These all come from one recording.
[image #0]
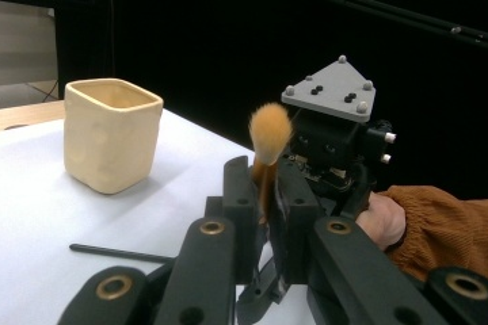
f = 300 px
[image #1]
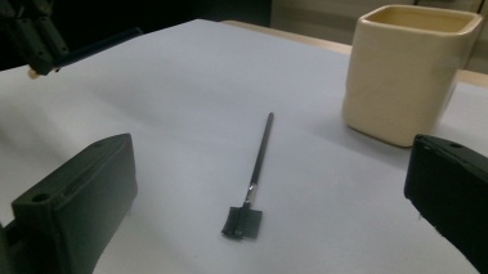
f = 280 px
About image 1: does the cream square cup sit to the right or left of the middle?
Right.
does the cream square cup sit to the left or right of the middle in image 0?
Left.
